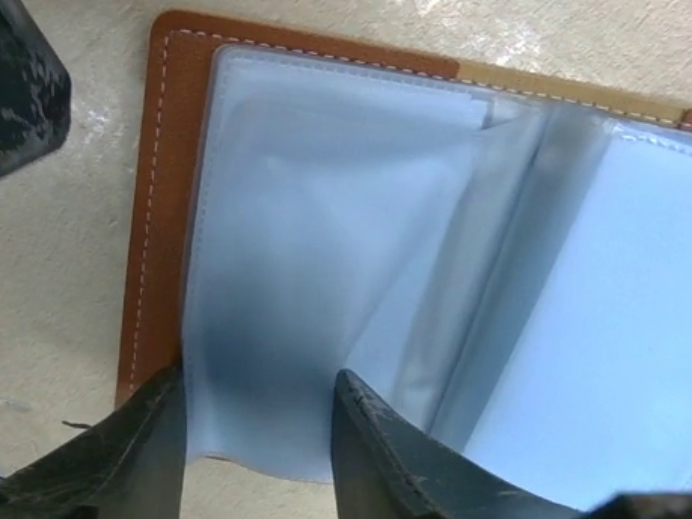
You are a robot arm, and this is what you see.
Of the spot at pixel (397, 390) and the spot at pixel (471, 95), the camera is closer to the spot at pixel (471, 95).
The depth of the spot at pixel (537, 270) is 145 millimeters.
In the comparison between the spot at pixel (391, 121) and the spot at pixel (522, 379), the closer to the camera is the spot at pixel (391, 121).
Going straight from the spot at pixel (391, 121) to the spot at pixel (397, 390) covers 63 millimeters.
